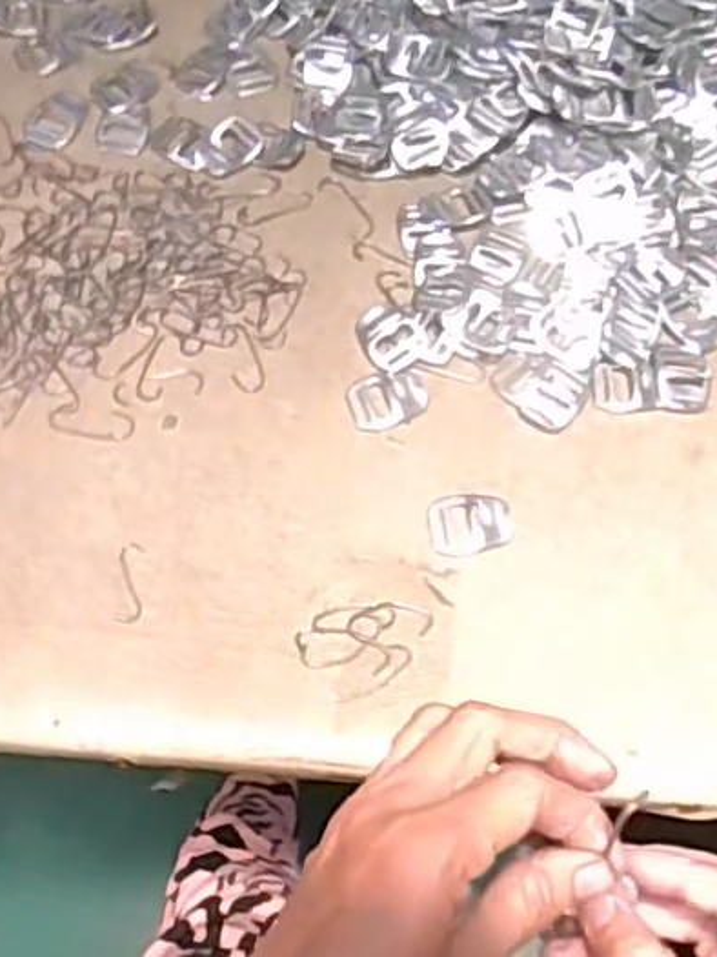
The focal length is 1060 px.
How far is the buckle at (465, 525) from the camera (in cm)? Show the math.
Endpoints: (427, 525), (514, 525)
Actual size ≈ 4.1 cm
Apparent size = 514 - 427 = 87 px
Distance = focal length × actual size / apparent size = 1060 × 4.1 / 87 = 50.0 cm
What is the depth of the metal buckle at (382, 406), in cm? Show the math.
Endpoints: (345, 398), (429, 398)
Actual size ≈ 4.1 cm
Apparent size = 429 - 345 = 84 px
Distance = focal length × actual size / apparent size = 1060 × 4.1 / 84 = 51.7 cm
